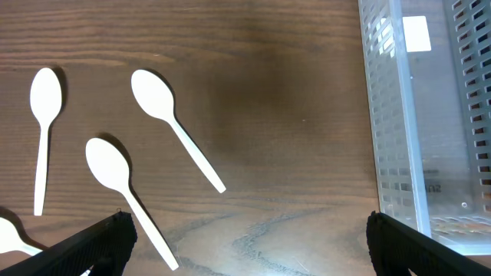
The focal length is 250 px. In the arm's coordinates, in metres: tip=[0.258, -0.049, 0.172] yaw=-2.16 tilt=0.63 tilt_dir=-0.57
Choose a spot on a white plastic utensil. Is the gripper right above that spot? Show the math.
White plastic utensil: at (44, 88)
Where the gripper would land: (248, 197)
Offset right in the picture ≈ -0.245 m
Offset up in the picture ≈ 0.122 m
Picture right, in the arm's axes = (cos(yaw), sin(yaw)) = (cos(-2.16), sin(-2.16)) = (-0.556, -0.831)
Picture up, in the arm's axes = (-sin(yaw), cos(yaw)) = (0.831, -0.556)
Move = offset right · picture right + offset up · picture up = -0.245 · (-0.556, -0.831) + 0.122 · (0.831, -0.556) = (0.238, 0.136) m
Goal = tip + move = (0.258, -0.049) + (0.238, 0.136) = (0.496, 0.087) m
Length of the move = √(0.238² + 0.136²) = 0.274 m
Lined up (within 0.02 m)? 0.274 ≥ 0.02, so no
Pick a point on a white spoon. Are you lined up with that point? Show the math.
White spoon: at (152, 93)
Where the gripper would land: (248, 197)
Offset right in the picture ≈ -0.115 m
Offset up in the picture ≈ 0.118 m
Picture right, in the arm's axes = (cos(yaw), sin(yaw)) = (cos(-2.16), sin(-2.16)) = (-0.556, -0.831)
Picture up, in the arm's axes = (-sin(yaw), cos(yaw)) = (0.831, -0.556)
Move = offset right · picture right + offset up · picture up = -0.115 · (-0.556, -0.831) + 0.118 · (0.831, -0.556) = (0.162, 0.030) m
Goal = tip + move = (0.258, -0.049) + (0.162, 0.030) = (0.420, -0.019) m
Length of the move = √(0.162² + 0.030²) = 0.165 m
Lined up (within 0.02 m)? 0.165 ≥ 0.02, so no
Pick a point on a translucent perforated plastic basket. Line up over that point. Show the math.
Translucent perforated plastic basket: at (426, 35)
Where the gripper would land: (248, 197)
Offset right in the picture ≈ 0.211 m
Offset up in the picture ≈ 0.192 m
Picture right, in the arm's axes = (cos(yaw), sin(yaw)) = (cos(-2.16), sin(-2.16)) = (-0.556, -0.831)
Picture up, in the arm's axes = (-sin(yaw), cos(yaw)) = (0.831, -0.556)
Move = offset right · picture right + offset up · picture up = 0.211 · (-0.556, -0.831) + 0.192 · (0.831, -0.556) = (0.042, -0.282) m
Goal = tip + move = (0.258, -0.049) + (0.042, -0.282) = (0.300, -0.331) m
Length of the move = √(0.042² + (-0.282)²) = 0.285 m
Lined up before moving (within 0.02 m)? 0.285 ≥ 0.02, so no
